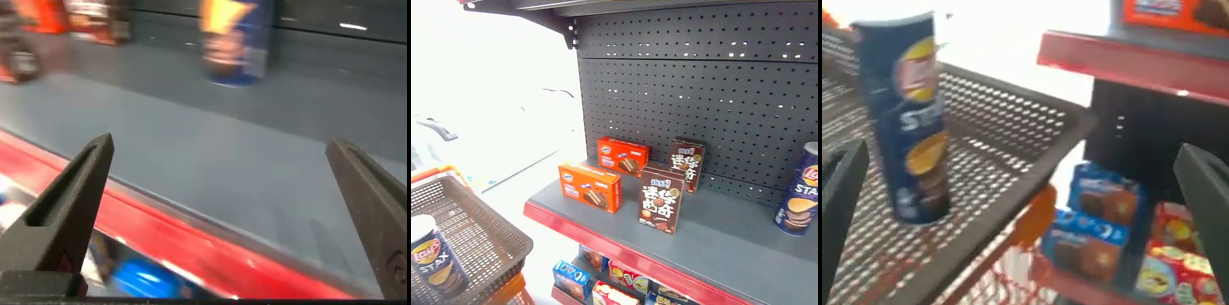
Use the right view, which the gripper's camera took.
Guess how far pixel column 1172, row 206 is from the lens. 67cm
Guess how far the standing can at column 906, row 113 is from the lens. 29cm
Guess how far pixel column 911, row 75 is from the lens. 28cm
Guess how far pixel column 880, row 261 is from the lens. 36cm
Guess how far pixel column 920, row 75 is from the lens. 28cm
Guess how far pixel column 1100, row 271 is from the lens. 66cm
